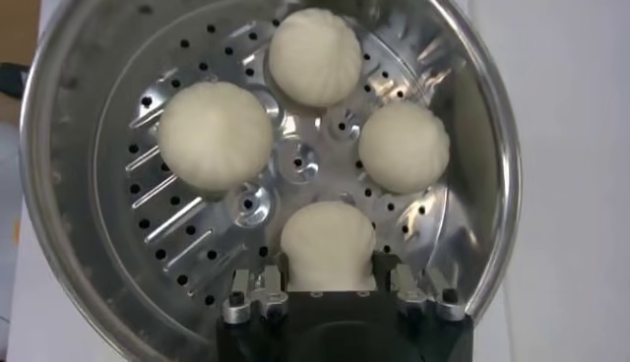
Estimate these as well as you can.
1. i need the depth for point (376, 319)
Approximately 5.8 in.
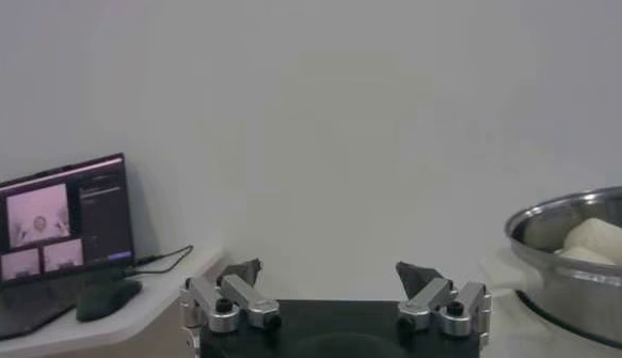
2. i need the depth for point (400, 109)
Approximately 28.0 in.
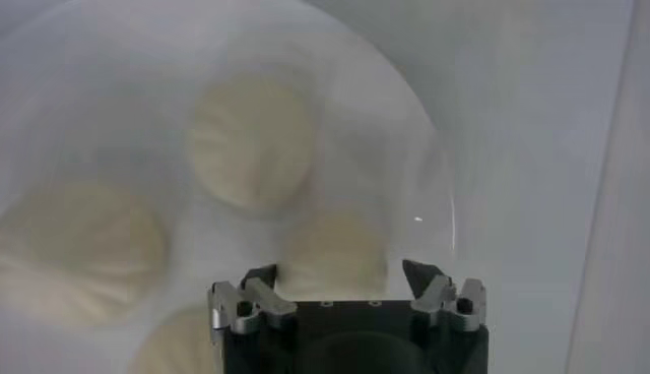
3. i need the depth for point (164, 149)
Approximately 8.0 in.
